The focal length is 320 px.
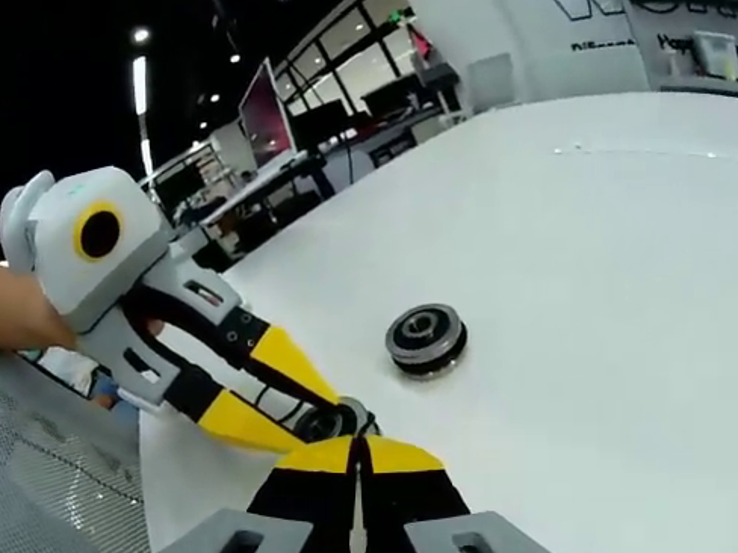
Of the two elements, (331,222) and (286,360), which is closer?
(286,360)

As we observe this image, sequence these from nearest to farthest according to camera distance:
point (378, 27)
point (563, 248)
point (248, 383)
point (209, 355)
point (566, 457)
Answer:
point (566, 457) < point (563, 248) < point (248, 383) < point (209, 355) < point (378, 27)

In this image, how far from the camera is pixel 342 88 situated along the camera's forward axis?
3836mm

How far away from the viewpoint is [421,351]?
6.01 inches

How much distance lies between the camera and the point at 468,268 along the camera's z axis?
0.230m

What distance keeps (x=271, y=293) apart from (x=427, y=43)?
2488 mm

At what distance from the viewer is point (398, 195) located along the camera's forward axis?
0.477 metres

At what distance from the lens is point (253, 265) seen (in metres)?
0.505

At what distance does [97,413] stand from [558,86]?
2312mm

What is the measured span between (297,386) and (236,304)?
0.051 m

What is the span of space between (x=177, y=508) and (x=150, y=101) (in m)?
4.234

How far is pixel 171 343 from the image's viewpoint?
0.377m

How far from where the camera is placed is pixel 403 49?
291.6 centimetres

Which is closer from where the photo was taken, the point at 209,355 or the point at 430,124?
the point at 209,355

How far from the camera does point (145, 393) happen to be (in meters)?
0.110

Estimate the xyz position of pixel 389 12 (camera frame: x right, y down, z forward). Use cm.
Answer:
(25.7, -293.3, 266.6)

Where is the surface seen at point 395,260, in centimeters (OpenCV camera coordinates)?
(2.4, -1.4, 29.1)
